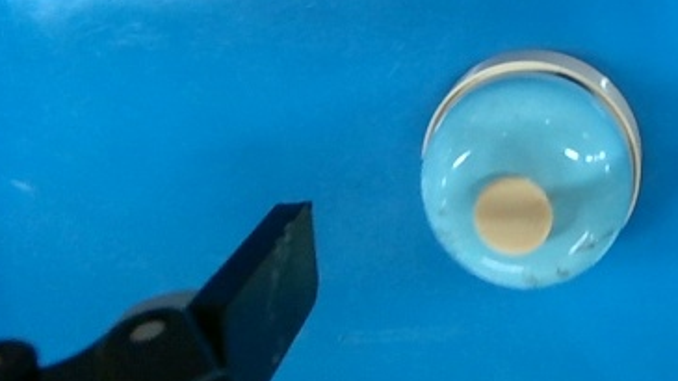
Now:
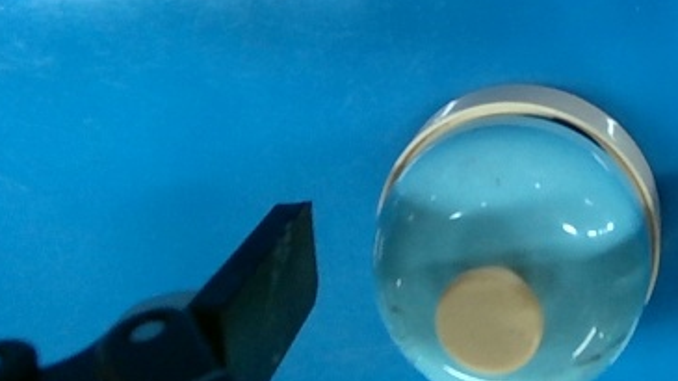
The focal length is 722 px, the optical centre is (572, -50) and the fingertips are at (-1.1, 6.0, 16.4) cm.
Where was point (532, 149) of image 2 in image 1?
[541, 96]
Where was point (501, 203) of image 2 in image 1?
[519, 135]
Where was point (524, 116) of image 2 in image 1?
[535, 72]
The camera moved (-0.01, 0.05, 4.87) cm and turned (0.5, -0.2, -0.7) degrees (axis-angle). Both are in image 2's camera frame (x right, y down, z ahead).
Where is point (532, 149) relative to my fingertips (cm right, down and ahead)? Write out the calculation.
Match in image 1: (541, 96)
Lens distortion: small
With the camera's turn undone = (541, 96) rotated by (-0.5, 0.2, 0.7) degrees = (542, 102)
Shift in y = 102 - 149 = -47 px
Pixels from centre = 102 - (-50) = 152 px
Depth = (focal length · move down - pixels from centre · move ahead) / shift = (722 · 0.05 - 152 · 4.87) / (-47) = (36.1 - 740.24) / (-47) = -704.14 / (-47) = 15.0 cm
Right of the camera = (x - centre x) · depth / focal length = (532 - 572) · 15.0 / 722 = -0.8 cm
Down from the camera = (y - centre y) · depth / focal length = (149 - (-50)) · 15.0 / 722 = 4.1 cm
From the fingertips = (right, down, depth) - fingertips = (-0.8, 4.1, 15.0) - (-1.1, 6.0, 16.4) = (0.3, -1.9, -1.4) cm
Between the fingers? no
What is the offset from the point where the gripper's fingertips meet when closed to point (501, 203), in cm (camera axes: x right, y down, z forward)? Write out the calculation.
Match in image 1: (519, 135)
Lens distortion: small
With the camera's turn undone = (519, 135) rotated by (-0.5, 0.2, 0.7) degrees = (519, 141)
Shift in y = 141 - 203 = -62 px
Pixels from centre = 141 - (-50) = 191 px
Depth = (focal length · move down - pixels from centre · move ahead) / shift = (722 · 0.05 - 191 · 4.87) / (-62) = (36.1 - 930.17) / (-62) = -894.07 / (-62) = 14.4 cm
Right of the camera = (x - centre x) · depth / focal length = (501 - 572) · 14.4 / 722 = -1.4 cm
Down from the camera = (y - centre y) · depth / focal length = (203 - (-50)) · 14.4 / 722 = 5.0 cm
From the fingertips = (right, down, depth) - fingertips = (-1.4, 5.0, 14.4) - (-1.1, 6.0, 16.4) = (-0.3, -1.0, -2.0) cm
Between the fingers? maybe
